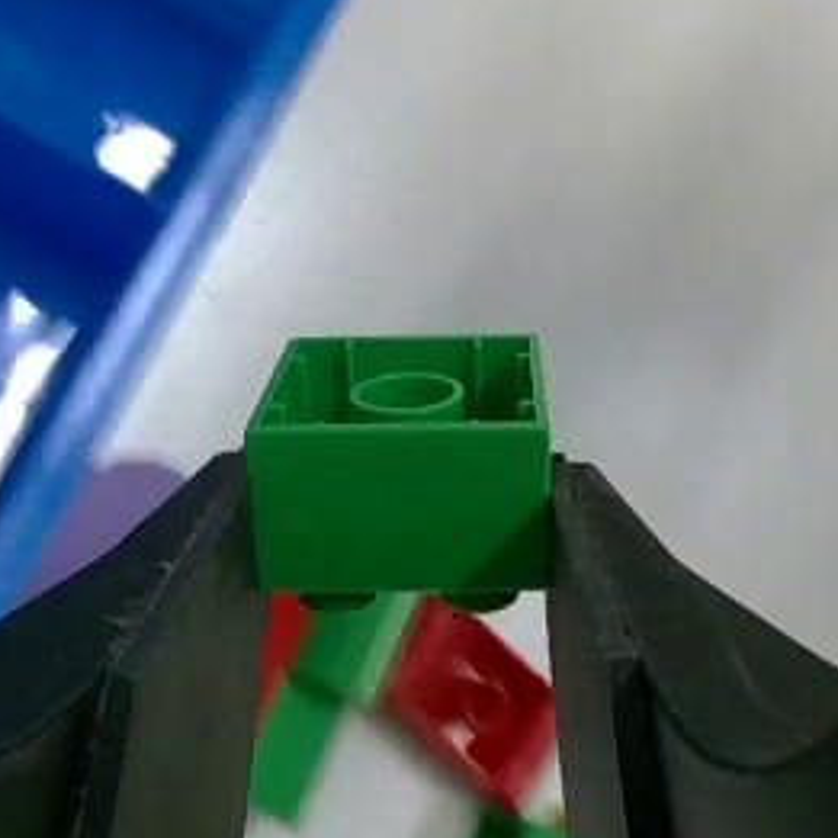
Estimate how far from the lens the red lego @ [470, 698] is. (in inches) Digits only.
13.2

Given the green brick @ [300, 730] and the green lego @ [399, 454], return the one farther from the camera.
green brick

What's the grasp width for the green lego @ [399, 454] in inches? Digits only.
1.3

